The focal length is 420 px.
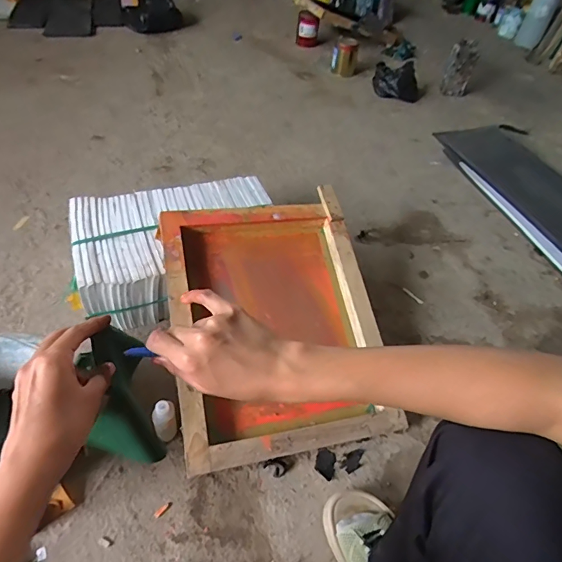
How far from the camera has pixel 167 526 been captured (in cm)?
61.3

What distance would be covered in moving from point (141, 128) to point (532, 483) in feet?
4.55

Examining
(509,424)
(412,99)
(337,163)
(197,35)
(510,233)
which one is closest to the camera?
(509,424)

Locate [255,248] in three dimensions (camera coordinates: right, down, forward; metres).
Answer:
(-0.050, -0.064, 0.825)

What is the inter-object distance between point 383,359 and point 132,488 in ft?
1.71

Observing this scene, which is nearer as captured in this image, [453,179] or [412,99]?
[453,179]

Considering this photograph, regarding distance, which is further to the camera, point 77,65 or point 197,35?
point 197,35

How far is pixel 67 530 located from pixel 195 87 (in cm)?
149.9

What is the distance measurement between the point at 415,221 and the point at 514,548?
3.140 feet

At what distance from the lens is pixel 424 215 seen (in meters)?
1.19

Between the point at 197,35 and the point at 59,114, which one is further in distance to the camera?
the point at 197,35

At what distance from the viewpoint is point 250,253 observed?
2.686ft

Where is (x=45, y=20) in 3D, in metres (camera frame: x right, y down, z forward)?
(-1.100, -1.217, 1.949)

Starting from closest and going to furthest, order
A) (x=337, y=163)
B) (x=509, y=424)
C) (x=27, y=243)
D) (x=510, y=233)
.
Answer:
(x=509, y=424) → (x=27, y=243) → (x=510, y=233) → (x=337, y=163)

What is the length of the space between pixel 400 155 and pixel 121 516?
125.6 centimetres

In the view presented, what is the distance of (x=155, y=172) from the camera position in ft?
3.97

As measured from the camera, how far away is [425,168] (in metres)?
1.39

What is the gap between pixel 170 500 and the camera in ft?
2.09

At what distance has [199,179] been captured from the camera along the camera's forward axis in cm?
123.6

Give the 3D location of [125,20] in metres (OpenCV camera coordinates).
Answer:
(-0.758, -1.268, 2.025)

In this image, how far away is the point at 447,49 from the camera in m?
1.67

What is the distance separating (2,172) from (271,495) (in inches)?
43.59

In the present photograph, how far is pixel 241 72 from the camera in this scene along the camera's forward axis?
5.682ft
